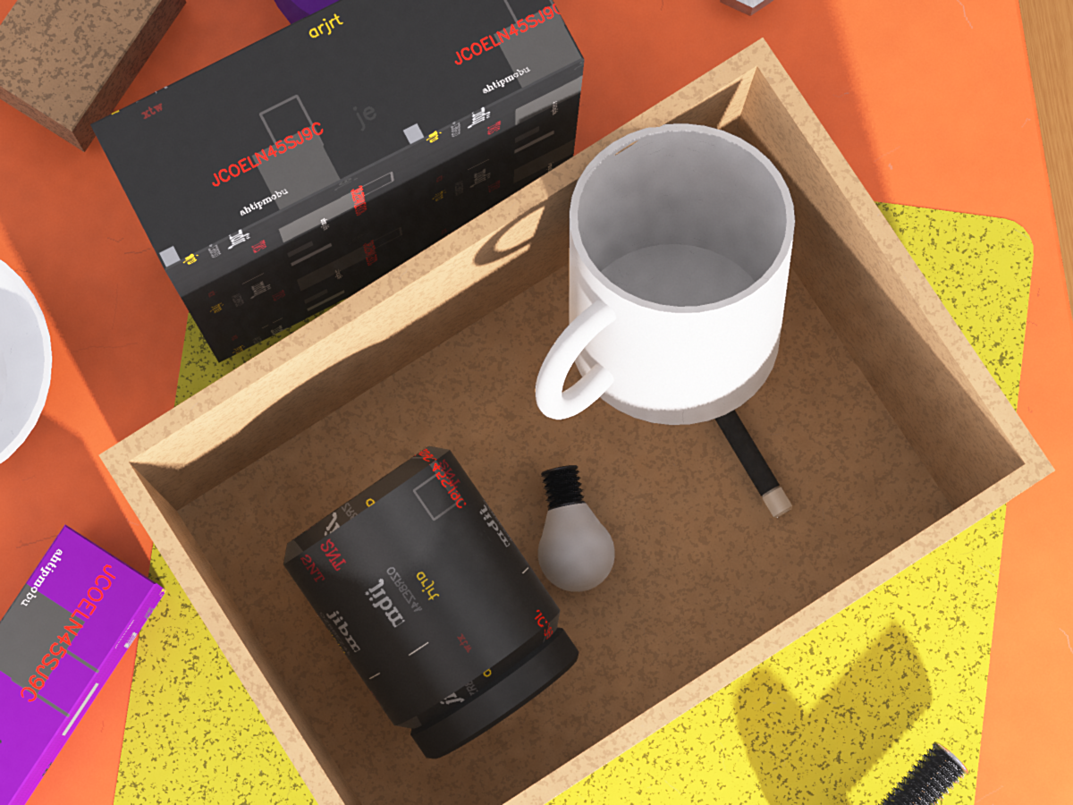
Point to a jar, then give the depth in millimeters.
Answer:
[432,603], 1126 millimeters

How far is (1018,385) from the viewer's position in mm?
1272

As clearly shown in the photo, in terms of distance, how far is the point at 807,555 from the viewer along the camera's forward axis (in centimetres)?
125.7

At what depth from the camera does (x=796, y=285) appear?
1274 millimetres

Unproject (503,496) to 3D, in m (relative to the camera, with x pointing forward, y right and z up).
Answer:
(1.259, -0.014, -0.041)

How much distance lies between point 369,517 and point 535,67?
188mm

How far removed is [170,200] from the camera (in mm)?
1064

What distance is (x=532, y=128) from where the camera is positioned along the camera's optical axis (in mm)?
1140

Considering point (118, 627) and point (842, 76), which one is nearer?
point (118, 627)

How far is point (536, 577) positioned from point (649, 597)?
105 millimetres

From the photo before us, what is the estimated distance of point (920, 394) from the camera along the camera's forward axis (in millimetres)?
1189

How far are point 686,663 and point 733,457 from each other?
92 mm

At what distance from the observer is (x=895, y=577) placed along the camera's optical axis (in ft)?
4.130

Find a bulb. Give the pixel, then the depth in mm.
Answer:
(572, 535), 1225 mm

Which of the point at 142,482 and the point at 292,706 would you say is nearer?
the point at 142,482

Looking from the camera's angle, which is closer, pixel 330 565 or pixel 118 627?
pixel 330 565

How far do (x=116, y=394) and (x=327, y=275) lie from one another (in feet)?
0.403

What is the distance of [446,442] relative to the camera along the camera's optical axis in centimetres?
126.2

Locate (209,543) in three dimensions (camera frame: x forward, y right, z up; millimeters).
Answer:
(1254, -141, -61)
